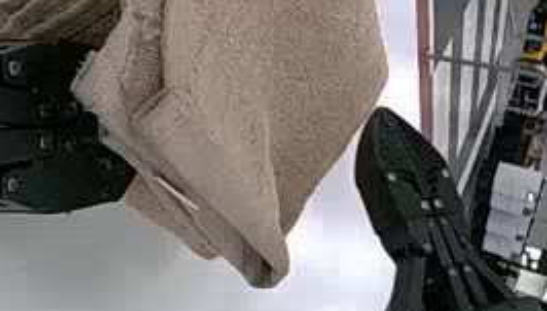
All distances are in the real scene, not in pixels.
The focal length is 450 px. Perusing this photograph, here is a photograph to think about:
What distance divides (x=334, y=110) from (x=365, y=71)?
35 mm

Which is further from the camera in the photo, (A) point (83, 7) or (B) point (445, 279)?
(B) point (445, 279)

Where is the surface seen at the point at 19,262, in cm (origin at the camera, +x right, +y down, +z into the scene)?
(-10.4, 4.4, 19.2)

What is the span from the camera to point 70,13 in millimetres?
161

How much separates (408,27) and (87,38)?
1.372 ft

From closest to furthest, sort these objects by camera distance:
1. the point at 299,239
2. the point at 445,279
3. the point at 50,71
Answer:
1. the point at 50,71
2. the point at 445,279
3. the point at 299,239

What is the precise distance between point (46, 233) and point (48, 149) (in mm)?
70

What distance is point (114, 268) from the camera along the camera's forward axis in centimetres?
23.5

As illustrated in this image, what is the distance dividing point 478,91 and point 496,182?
3013mm

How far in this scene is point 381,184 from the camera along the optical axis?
0.26 m

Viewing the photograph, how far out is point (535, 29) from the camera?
8.24m

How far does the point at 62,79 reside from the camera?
150mm

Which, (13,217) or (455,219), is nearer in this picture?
(13,217)

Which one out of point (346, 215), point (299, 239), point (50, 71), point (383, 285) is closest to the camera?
point (50, 71)

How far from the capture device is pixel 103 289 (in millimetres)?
234

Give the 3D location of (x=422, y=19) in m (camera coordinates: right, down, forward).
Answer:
(1.074, -0.977, 3.093)

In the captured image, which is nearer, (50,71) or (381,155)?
(50,71)

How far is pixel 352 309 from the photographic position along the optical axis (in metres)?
0.61

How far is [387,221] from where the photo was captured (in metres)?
0.25

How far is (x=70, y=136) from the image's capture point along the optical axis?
0.504 ft

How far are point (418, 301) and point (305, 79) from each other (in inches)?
5.17

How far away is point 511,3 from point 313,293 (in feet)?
22.38

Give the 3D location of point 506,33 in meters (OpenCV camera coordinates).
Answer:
(3.466, -1.799, 6.302)
